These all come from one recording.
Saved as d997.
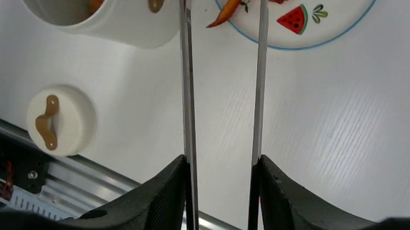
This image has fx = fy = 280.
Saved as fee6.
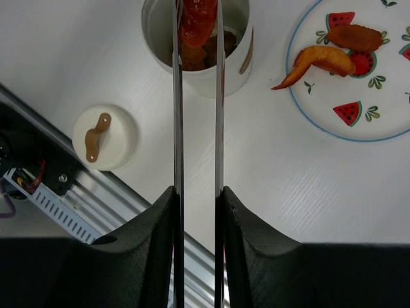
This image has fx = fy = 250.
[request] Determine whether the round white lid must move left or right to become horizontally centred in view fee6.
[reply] right
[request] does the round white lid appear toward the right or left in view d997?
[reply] left
